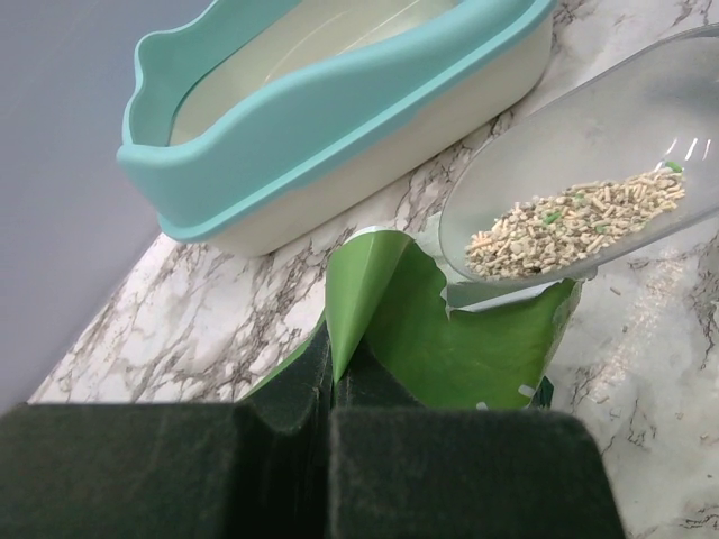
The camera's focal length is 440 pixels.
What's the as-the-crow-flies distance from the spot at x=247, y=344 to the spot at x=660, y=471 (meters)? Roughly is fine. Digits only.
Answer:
0.37
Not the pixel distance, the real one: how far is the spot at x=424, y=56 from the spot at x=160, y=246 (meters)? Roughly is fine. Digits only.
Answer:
0.48
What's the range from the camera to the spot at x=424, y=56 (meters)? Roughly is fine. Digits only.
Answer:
0.36
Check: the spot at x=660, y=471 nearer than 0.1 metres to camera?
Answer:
No
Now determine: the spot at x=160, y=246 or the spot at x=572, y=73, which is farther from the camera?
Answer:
spot at x=160, y=246
